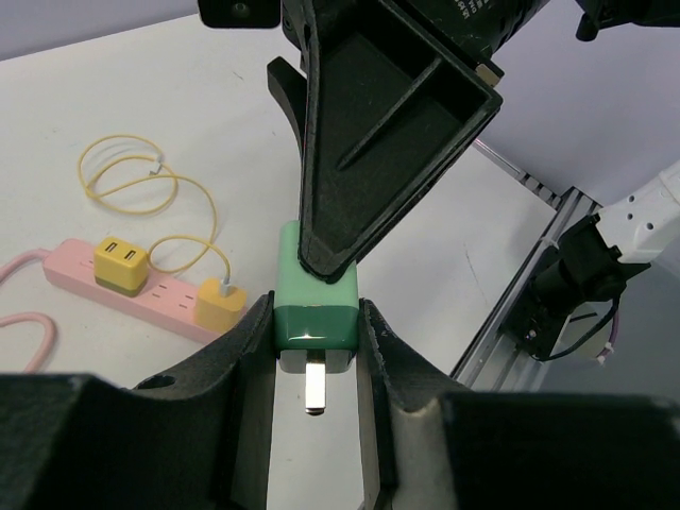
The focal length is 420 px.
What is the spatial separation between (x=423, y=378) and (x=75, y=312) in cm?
42.4

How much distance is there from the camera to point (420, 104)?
0.458ft

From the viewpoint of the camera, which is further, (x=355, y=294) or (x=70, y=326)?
(x=70, y=326)

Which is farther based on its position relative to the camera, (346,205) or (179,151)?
(179,151)

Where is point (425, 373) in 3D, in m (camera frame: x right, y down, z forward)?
(0.017, 0.023, 0.083)

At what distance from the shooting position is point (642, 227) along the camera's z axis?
0.419m

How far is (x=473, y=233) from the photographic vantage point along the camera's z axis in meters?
0.622

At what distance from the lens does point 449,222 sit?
621 millimetres

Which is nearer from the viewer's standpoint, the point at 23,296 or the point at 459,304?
the point at 23,296

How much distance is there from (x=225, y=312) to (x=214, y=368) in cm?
30.2

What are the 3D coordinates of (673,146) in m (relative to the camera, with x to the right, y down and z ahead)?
(0.516, -0.172, 0.634)

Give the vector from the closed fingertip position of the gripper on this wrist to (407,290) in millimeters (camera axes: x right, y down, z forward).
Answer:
(94, 24, 382)

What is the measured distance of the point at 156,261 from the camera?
0.455 m

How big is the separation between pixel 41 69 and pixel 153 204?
27.0cm

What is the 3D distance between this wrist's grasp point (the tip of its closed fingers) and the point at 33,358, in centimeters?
34.8

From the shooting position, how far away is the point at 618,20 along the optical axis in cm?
19.2

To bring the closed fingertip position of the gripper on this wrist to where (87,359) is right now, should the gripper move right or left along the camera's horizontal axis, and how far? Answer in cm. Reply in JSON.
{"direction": "left", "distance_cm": 22.8}

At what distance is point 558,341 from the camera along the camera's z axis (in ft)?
1.783

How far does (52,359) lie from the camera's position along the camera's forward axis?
37.5cm

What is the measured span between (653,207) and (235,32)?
68.4cm

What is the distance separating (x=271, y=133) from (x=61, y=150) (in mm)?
270

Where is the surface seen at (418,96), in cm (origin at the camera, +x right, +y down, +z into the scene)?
(2.6, -5.4, 13.8)

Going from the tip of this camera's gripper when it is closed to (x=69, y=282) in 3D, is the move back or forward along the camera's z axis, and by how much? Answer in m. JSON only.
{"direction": "forward", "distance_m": 0.245}

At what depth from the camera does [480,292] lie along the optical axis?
0.564 metres

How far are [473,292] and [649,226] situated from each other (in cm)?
21.1

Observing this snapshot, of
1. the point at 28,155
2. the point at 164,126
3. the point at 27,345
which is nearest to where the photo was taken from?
the point at 27,345

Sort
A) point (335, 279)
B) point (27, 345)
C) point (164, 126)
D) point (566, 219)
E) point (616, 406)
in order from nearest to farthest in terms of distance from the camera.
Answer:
1. point (616, 406)
2. point (335, 279)
3. point (27, 345)
4. point (164, 126)
5. point (566, 219)
